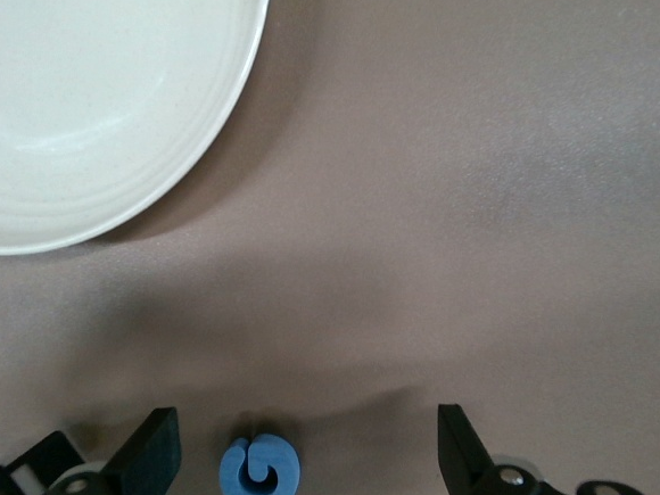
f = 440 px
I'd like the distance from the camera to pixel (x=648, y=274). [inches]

The estimated depth of pixel (x=648, y=274) from the camera is 6.4 in.

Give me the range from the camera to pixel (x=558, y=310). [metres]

The camera sees pixel (x=558, y=310) at a depth of 0.166 m.

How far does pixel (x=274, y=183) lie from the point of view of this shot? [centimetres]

The distance from the camera to pixel (x=274, y=183) is 17.5 cm.

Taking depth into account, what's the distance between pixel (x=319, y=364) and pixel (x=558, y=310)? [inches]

Taking depth into account, pixel (x=319, y=364) and pixel (x=558, y=310) are 3.8 in apart.

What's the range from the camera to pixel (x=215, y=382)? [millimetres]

The camera is separated from pixel (x=215, y=382) by 181 mm.

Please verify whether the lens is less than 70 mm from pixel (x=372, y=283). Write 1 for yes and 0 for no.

0

